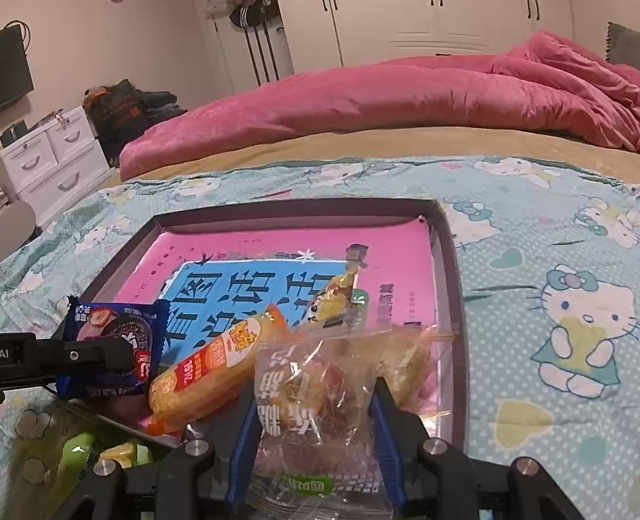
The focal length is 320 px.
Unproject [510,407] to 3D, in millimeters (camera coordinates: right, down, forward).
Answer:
(104, 75, 135)

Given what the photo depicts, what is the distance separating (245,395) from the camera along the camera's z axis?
0.099m

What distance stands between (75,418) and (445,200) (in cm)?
38.9

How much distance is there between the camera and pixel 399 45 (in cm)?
201.7

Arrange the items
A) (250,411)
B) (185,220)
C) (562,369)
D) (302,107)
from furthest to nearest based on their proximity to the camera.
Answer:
(302,107)
(185,220)
(562,369)
(250,411)

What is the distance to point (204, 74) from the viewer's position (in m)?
2.692

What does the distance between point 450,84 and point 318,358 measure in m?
0.639

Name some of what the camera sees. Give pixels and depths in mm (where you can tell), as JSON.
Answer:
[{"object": "clear candy packet", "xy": [316, 409]}, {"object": "orange cracker packet", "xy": [212, 373], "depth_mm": 136}]

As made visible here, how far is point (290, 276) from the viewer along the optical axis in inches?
9.73

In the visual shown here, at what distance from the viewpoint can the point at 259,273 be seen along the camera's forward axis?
0.255 metres

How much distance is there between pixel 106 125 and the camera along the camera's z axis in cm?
145.2

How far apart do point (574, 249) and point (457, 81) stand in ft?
1.594

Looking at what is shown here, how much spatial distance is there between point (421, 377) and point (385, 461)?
73 millimetres

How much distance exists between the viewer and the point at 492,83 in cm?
53.0

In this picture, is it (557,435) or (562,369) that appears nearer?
(557,435)

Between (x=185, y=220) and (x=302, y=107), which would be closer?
(x=185, y=220)

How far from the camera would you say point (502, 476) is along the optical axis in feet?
0.195

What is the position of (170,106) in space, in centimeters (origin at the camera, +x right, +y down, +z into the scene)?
(-104.0, -113.0, 189.3)
